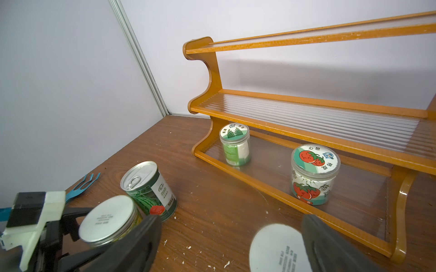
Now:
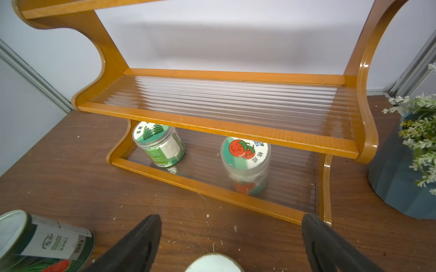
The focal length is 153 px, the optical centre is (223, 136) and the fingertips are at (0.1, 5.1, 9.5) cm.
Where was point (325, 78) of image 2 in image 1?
[404, 111]
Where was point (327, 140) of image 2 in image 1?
[406, 156]
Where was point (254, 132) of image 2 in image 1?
[330, 140]
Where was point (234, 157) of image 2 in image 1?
[304, 162]
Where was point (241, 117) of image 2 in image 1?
[317, 130]
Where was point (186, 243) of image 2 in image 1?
[247, 227]
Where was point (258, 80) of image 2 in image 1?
[332, 106]
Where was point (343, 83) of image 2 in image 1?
[426, 117]
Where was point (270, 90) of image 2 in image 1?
[345, 114]
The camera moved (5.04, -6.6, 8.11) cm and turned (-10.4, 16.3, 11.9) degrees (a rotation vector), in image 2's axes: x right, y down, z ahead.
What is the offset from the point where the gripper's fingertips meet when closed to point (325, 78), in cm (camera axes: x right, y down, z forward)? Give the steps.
Match in image 1: (404, 111)
Lens distortion: small, but non-square pixels can throw off triangulation
Estimated depth ≈ 24.5 cm
Right of the camera ≈ 16.2 cm
Down from the camera ≈ -8.7 cm
From the fingertips = (right, down, depth) - fingertips = (16.2, -8.7, 24.5) - (0.1, 5.1, 9.5) = (16.1, -13.8, 15.0) cm
Between the fingers? no
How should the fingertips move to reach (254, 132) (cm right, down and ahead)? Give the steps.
Match in image 1: (330, 140)
Lens distortion: small
Corrected for the turn = (330, 140) rotated by (10.4, -16.3, -11.9) degrees = (272, 98)
Disparity in y = 98 - 132 = -34 px
Pixels from centre = 98 - 136 = -38 px
Depth = (focal length × move down - pixels from centre × move ahead) / disparity = (153 × (-6.6) - (-38) × 8.11) / (-34) = (-1009.8 - (-308.18)) / (-34) = -701.62 / (-34) = 20.6 cm
Right of the camera = (x - centre x) × depth / focal length = (254 - 223) × 20.6 / 153 = 4.2 cm
Down from the camera = (y - centre y) × depth / focal length = (132 - 136) × 20.6 / 153 = -0.5 cm
From the fingertips = (right, down, depth) - fingertips = (4.2, -0.5, 20.6) - (0.1, 5.1, 9.5) = (4.1, -5.6, 11.1) cm
Between the fingers? no
